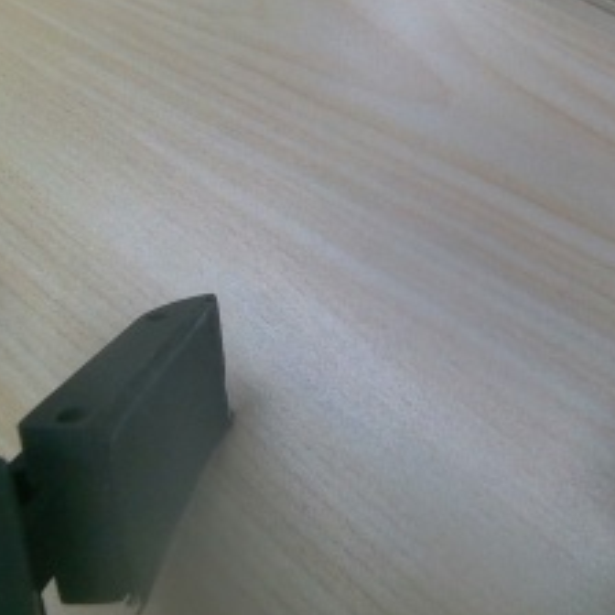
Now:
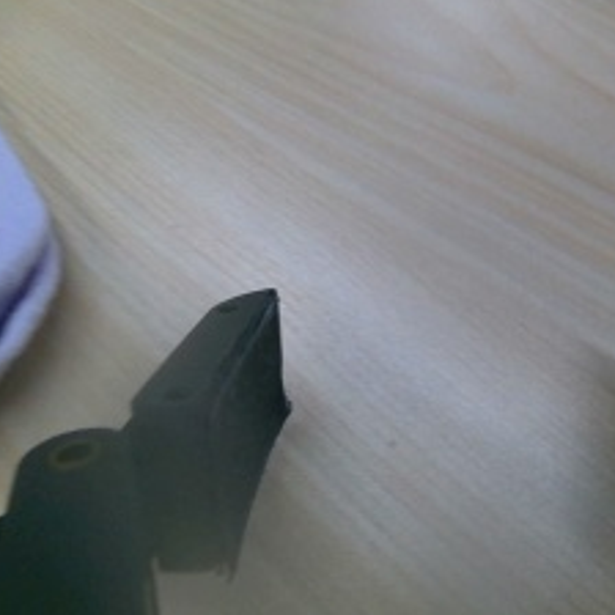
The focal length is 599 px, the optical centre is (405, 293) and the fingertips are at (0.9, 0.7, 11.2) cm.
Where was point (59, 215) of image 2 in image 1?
out of view
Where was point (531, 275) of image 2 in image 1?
[465, 306]
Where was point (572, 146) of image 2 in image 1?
[510, 161]
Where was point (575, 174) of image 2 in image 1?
[513, 191]
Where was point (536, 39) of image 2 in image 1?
[472, 47]
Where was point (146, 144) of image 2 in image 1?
[42, 169]
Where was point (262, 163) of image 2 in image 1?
[170, 188]
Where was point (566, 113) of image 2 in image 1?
[504, 125]
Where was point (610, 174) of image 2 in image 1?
[551, 190]
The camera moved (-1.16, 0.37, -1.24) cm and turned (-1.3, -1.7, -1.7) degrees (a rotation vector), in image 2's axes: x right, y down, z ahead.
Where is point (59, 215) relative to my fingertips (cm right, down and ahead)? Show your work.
In image 1: out of view, so can't triangulate
Estimated depth ≈ 13.2 cm
Right of the camera = (x - centre x) · depth / focal length = (59 - 405) · 13.2 / 599 = -7.6 cm
Down from the camera = (y - centre y) · depth / focal length = (215 - 293) · 13.2 / 599 = -1.7 cm
From the fingertips = (right, down, depth) - fingertips = (-7.6, -1.7, 13.2) - (0.9, 0.7, 11.2) = (-8.5, -2.4, 2.0) cm
Between the fingers? no
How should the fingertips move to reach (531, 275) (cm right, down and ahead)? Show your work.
In image 1: (465, 306)
Lens distortion: small
With the camera's turn undone = (465, 306) rotated by (1.3, 1.7, 1.7) degrees = (483, 294)
Shift in x = 483 - 531 = -48 px
Pixels from centre = 483 - 405 = 78 px
Depth = (focal length · move right - pixels from centre · move ahead) / shift = (599 · (-1.16) - 78 · (-1.24)) / (-48) = (-694.84 - (-96.72)) / (-48) = -598.12 / (-48) = 12.5 cm
Right of the camera = (x - centre x) · depth / focal length = (531 - 405) · 12.5 / 599 = 2.6 cm
Down from the camera = (y - centre y) · depth / focal length = (275 - 293) · 12.5 / 599 = -0.4 cm
From the fingertips = (right, down, depth) - fingertips = (2.6, -0.4, 12.5) - (0.9, 0.7, 11.2) = (1.7, -1.1, 1.3) cm
Between the fingers? no
